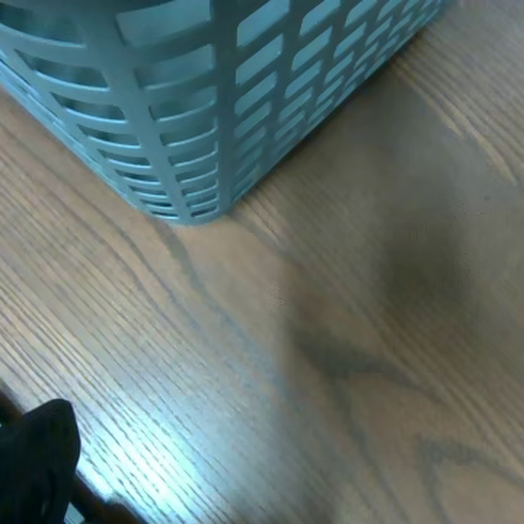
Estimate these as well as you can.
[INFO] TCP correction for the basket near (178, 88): left 4.1cm, up 5.5cm
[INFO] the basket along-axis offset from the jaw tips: 9.6cm
